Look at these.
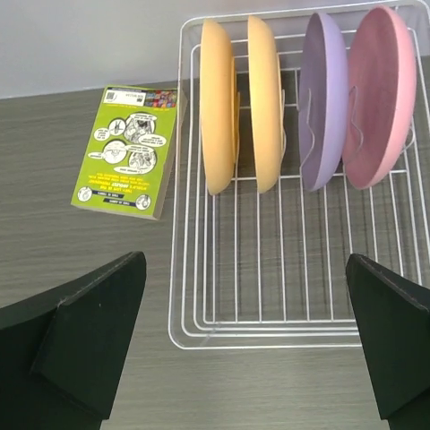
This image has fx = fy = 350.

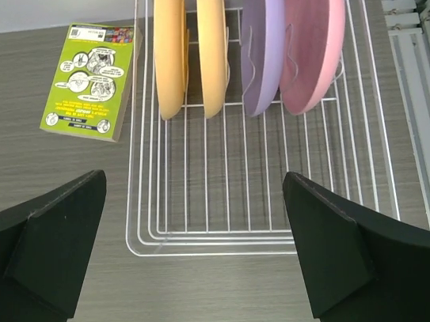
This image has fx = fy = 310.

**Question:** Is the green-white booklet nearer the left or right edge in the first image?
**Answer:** Left.

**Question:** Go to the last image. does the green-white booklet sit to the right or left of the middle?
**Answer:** Left.

